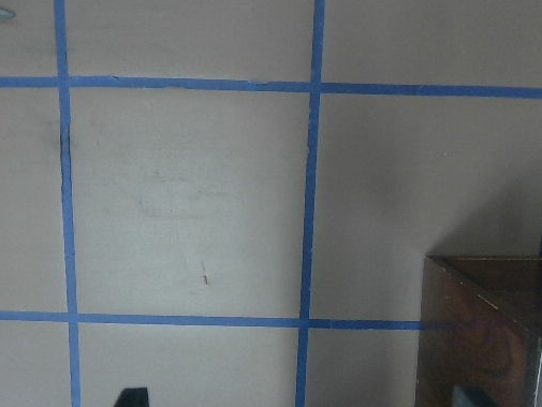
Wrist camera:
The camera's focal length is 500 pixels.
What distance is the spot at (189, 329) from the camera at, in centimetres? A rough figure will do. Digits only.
51
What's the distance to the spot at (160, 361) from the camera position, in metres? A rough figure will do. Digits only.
0.52
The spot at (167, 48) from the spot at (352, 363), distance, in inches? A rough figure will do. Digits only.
15
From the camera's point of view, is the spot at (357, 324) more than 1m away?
no
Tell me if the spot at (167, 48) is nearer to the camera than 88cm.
yes
